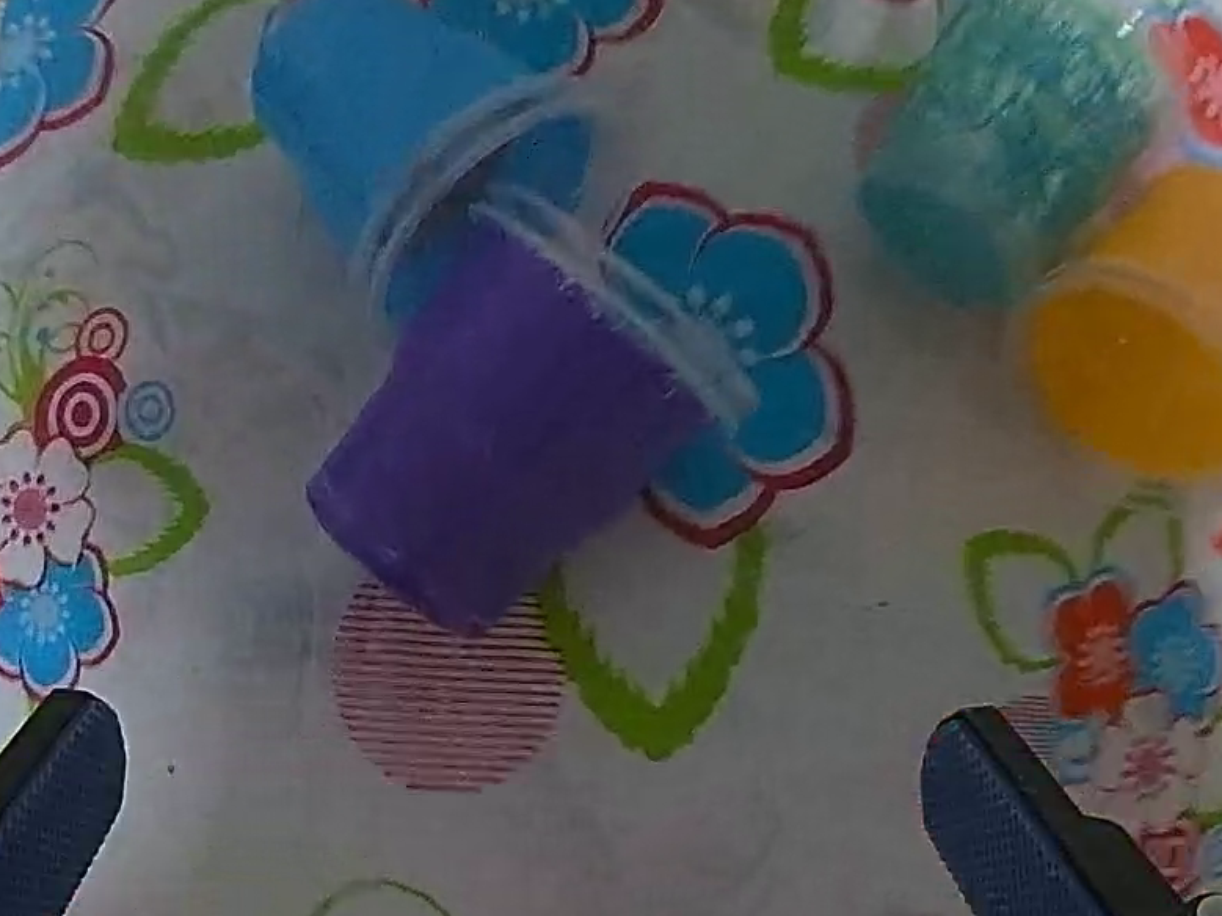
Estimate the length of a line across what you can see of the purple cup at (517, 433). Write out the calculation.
Real span ≈ 5.9 cm
Edges: (399, 344), (621, 513)
Apparent span = √((621 − 399)² + (513 − 344)²) = 279 px
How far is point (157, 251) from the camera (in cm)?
26.2
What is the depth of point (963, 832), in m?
0.096
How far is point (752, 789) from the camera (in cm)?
22.4
